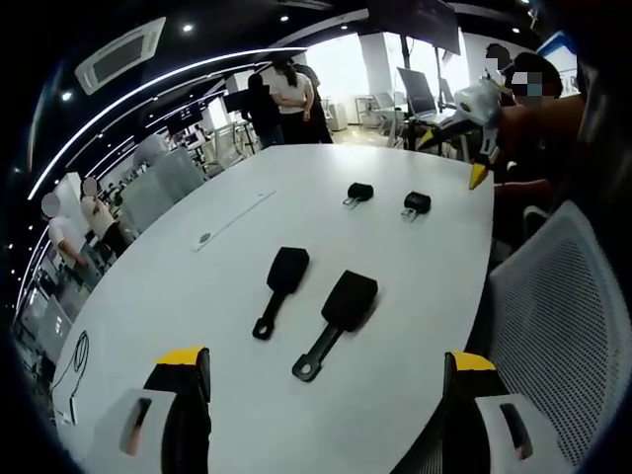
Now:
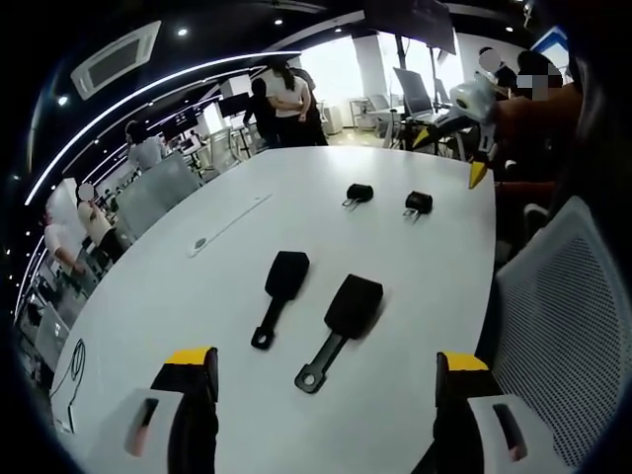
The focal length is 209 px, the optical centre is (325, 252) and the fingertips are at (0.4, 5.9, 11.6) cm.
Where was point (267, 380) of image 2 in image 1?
[266, 369]
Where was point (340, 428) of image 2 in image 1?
[333, 415]
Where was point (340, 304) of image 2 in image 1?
[337, 299]
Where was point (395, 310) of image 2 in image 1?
[390, 306]
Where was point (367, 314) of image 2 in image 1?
[363, 309]
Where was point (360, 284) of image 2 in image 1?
[356, 280]
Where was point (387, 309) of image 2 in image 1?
[381, 304]
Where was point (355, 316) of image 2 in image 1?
[350, 310]
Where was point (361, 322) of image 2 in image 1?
[357, 316]
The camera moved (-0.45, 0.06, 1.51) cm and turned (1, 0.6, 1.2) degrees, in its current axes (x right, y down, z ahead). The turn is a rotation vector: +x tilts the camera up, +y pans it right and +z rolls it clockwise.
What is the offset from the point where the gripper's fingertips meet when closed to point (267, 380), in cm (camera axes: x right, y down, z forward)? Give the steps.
Same point in image 1: (266, 369)
Lens distortion: too large to triangulate
Depth ≈ 21.0 cm
Right of the camera ≈ -7.0 cm
Down from the camera ≈ 15.4 cm
Offset = (right, down, depth) − fingertips = (-7.0, 15.4, 21.0) − (0.4, 5.9, 11.6) = (-7.4, 9.5, 9.4) cm
Would the fingertips close on that exact spot? no
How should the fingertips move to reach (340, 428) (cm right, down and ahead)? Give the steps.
Same point in image 1: (333, 415)
Lens distortion: too large to triangulate
Depth ≈ 15.8 cm
Right of the camera ≈ 1.5 cm
Down from the camera ≈ 18.0 cm
Offset = (right, down, depth) − fingertips = (1.5, 18.0, 15.8) − (0.4, 5.9, 11.6) = (1.1, 12.1, 4.2) cm
Would the fingertips close on that exact spot? no
